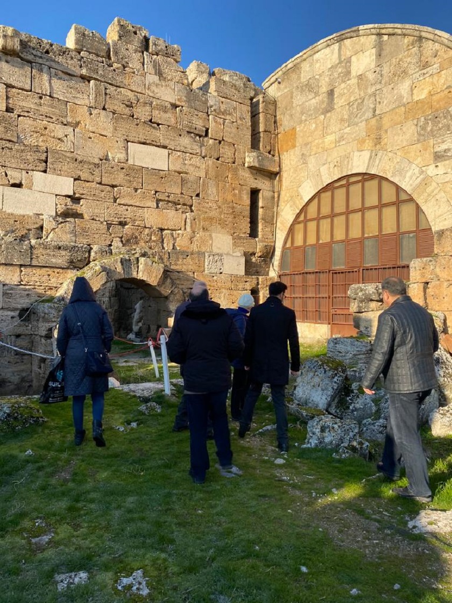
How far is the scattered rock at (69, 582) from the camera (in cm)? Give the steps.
Endpoints: (56, 583), (88, 574)
Physical size ~ 18.2 cm
Apparent size = sqrt((88 - 56)**2 + (583 - 574)**2) = 33 px
Focal length ~ 470 px
Distance = focal length * physical size / apparent size = 470 * 18.2 / 33 = 259.2 cm
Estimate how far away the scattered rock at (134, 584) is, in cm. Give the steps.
Endpoints: (115, 585), (148, 585)
Physical size ~ 17.5 cm
Apparent size = 148 - 115 = 33 px
Distance = focal length * physical size / apparent size = 470 * 17.5 / 33 = 249.2 cm
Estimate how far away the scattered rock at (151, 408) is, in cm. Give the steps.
Endpoints: (138, 409), (161, 406)
Physical size ~ 28.0 cm
Apparent size = sqrt((161 - 138)**2 + (409 - 406)**2) = 23 px
Distance = focal length * physical size / apparent size = 470 * 28.0 / 23 = 572.2 cm
